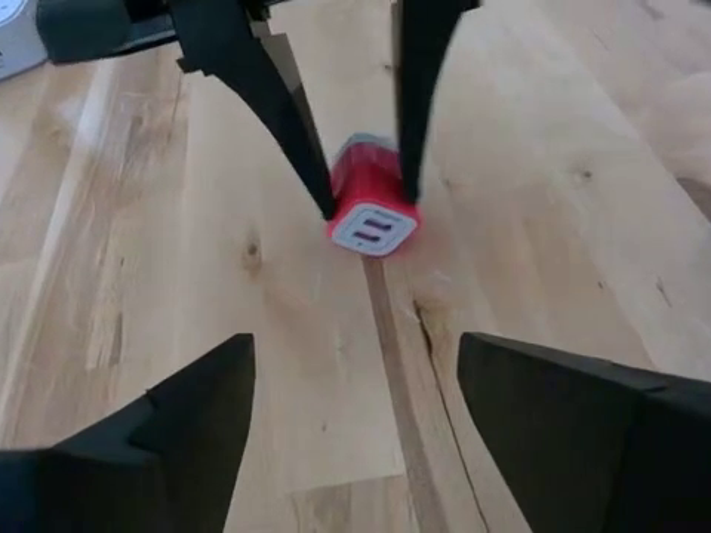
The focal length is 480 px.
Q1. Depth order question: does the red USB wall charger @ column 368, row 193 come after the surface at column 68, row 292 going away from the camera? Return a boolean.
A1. False

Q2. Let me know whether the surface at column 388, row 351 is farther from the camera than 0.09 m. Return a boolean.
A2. True

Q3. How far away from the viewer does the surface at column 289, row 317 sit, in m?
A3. 0.204

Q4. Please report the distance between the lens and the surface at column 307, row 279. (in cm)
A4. 21.3

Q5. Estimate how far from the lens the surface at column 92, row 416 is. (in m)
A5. 0.193

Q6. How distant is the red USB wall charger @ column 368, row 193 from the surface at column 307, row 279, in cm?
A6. 5.0

